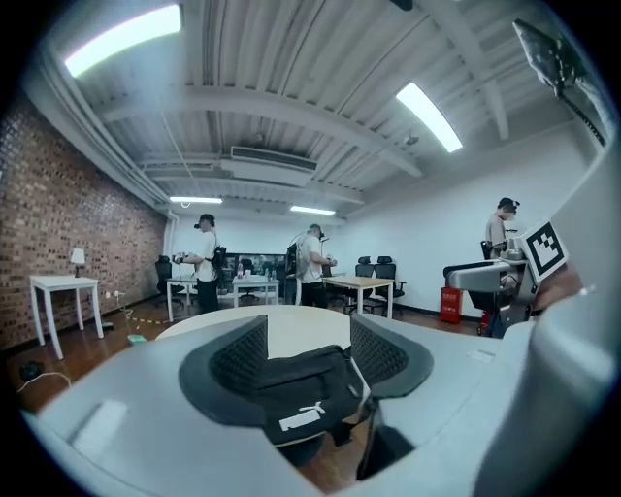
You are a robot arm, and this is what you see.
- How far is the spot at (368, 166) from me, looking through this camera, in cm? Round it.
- 270 cm
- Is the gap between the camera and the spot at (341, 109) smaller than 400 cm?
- yep
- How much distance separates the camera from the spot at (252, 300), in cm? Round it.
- 367 cm
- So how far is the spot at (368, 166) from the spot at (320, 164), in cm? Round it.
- 99 cm
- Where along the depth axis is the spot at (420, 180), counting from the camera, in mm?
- 2384 mm
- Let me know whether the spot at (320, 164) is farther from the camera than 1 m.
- yep
